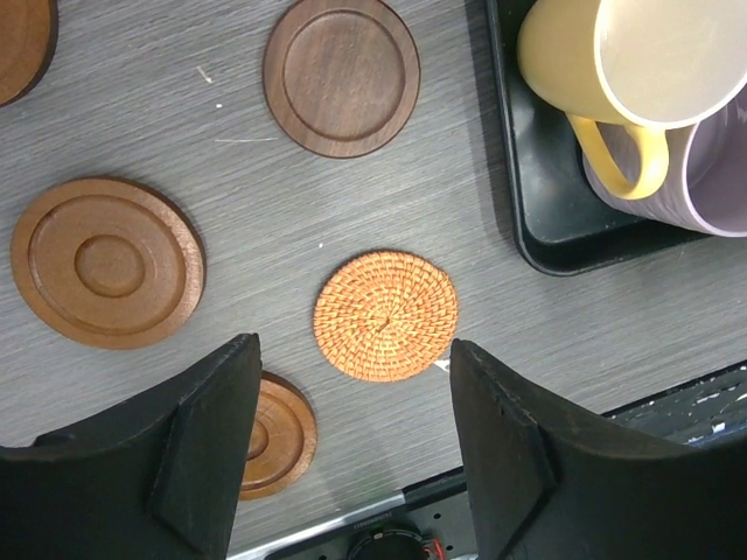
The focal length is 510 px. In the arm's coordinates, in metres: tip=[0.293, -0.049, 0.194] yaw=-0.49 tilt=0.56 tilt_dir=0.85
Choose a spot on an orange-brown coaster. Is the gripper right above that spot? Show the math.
Orange-brown coaster: pixel (105, 245)
Going straight down, the gripper lands at: (318, 218)
Offset right in the picture ≈ -0.128 m
Offset up in the picture ≈ -0.011 m
Picture right, in the arm's axes = (cos(yaw), sin(yaw)) = (cos(-0.49), sin(-0.49)) = (0.882, -0.471)
Picture up, in the arm's axes = (-sin(yaw), cos(yaw)) = (0.471, 0.882)
Move = offset right × picture right + offset up × picture up = -0.128 × (0.882, -0.471) + (-0.011) × (0.471, 0.882) = (-0.118, 0.051) m
New position = tip + move = (0.293, -0.049) + (-0.118, 0.051) = (0.175, 0.002) m
Length of the move = √((-0.118)² + 0.051²) = 0.129 m
Lined up (within 0.02 m)? 0.129 ≥ 0.02, so no
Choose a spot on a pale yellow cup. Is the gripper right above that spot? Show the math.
Pale yellow cup: pixel (639, 63)
Going straight down, the gripper lands at: (318, 218)
Offset right in the picture ≈ 0.145 m
Offset up in the picture ≈ 0.085 m
Picture right, in the arm's axes = (cos(yaw), sin(yaw)) = (cos(-0.49), sin(-0.49)) = (0.882, -0.471)
Picture up, in the arm's axes = (-sin(yaw), cos(yaw)) = (0.471, 0.882)
Move = offset right × picture right + offset up × picture up = 0.145 × (0.882, -0.471) + 0.085 × (0.471, 0.882) = (0.168, 0.007) m
New position = tip + move = (0.293, -0.049) + (0.168, 0.007) = (0.461, -0.042) m
Length of the move = √(0.168² + 0.007²) = 0.168 m
Lined up (within 0.02 m)? 0.168 ≥ 0.02, so no
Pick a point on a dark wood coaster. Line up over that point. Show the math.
Dark wood coaster: pixel (342, 63)
Going straight down, the gripper lands at: (318, 218)
Offset right in the picture ≈ 0.016 m
Offset up in the picture ≈ 0.090 m
Picture right, in the arm's axes = (cos(yaw), sin(yaw)) = (cos(-0.49), sin(-0.49)) = (0.882, -0.471)
Picture up, in the arm's axes = (-sin(yaw), cos(yaw)) = (0.471, 0.882)
Move = offset right × picture right + offset up × picture up = 0.016 × (0.882, -0.471) + 0.090 × (0.471, 0.882) = (0.057, 0.072) m
New position = tip + move = (0.293, -0.049) + (0.057, 0.072) = (0.350, 0.023) m
Length of the move = √(0.057² + 0.072²) = 0.092 m
Lined up already (within 0.02 m)? 0.092 ≥ 0.02, so no
